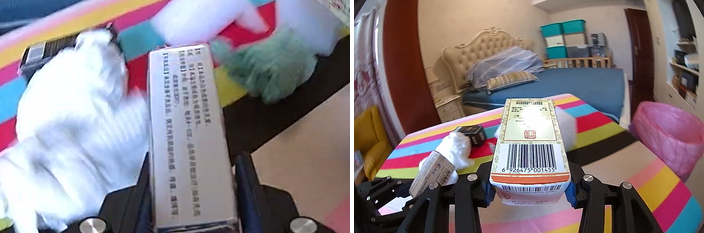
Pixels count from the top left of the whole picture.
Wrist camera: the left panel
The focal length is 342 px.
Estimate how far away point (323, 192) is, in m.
0.166
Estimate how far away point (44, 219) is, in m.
0.136
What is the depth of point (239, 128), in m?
0.215
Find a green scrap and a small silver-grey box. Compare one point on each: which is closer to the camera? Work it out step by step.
Green scrap: at (267, 65), depth ≈ 22.6 cm
Small silver-grey box: at (189, 137), depth ≈ 10.7 cm
Comparison: 10.7 < 22.6
Answer: small silver-grey box
